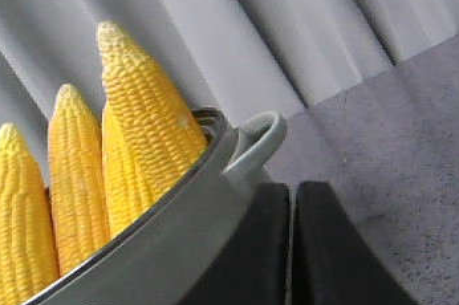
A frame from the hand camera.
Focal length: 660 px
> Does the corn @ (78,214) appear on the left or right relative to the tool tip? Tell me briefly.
Hmm, left.
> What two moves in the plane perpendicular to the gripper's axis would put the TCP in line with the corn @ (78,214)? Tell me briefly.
Shift 15.0 cm left and 19.6 cm down.
